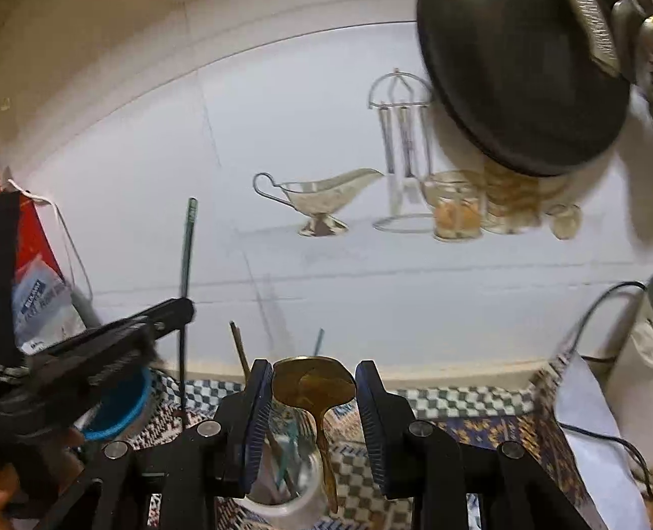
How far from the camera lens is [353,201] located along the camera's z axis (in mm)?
312

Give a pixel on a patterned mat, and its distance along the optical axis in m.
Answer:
(449,414), 0.365 m

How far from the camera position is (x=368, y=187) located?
303 mm

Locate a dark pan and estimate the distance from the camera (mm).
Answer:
(520,66), 160 mm

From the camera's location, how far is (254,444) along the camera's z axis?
3.00 inches

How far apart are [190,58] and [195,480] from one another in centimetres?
35.6

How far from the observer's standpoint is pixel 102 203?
1.165 feet

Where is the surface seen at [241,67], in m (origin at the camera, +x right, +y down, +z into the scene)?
(-0.080, -0.200, 0.257)

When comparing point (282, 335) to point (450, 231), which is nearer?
point (450, 231)

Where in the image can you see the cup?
(286, 495)

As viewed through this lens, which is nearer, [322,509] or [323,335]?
[322,509]

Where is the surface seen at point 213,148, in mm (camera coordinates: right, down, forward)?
(-119, -128, 303)

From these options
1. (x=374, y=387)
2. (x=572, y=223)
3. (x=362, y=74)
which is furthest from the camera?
(x=572, y=223)

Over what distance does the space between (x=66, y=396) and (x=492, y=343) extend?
0.43 m

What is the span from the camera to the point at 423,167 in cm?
28.3

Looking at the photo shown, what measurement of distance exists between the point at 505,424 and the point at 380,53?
46.0cm

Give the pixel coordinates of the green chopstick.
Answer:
(188,253)

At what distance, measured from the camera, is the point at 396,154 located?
282mm

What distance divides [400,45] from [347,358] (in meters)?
0.38

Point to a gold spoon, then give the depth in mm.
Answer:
[313,381], 115 mm

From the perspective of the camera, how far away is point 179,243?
368mm

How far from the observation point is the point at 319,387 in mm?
115
